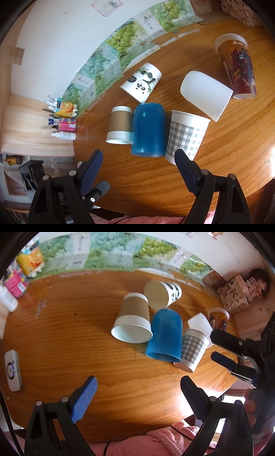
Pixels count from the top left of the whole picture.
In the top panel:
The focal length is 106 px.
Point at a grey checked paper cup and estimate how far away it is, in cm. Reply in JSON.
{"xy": [186, 134], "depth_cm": 14.7}
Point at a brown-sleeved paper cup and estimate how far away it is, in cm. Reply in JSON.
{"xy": [120, 124], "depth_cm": 23.0}
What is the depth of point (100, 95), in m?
0.39
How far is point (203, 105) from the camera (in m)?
0.15
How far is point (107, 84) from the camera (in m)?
0.37
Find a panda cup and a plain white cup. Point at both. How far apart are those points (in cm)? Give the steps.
Panda cup: pixel (142, 83), depth ≈ 21.3 cm
Plain white cup: pixel (206, 96), depth ≈ 14.2 cm
Gap across the image ≈ 10.9 cm
Depth gap = 21.3 − 14.2 = 7.1 cm
Distance = √(gap across the image² + depth gap²) = √(10.9² + 7.1²) = 13.0 cm
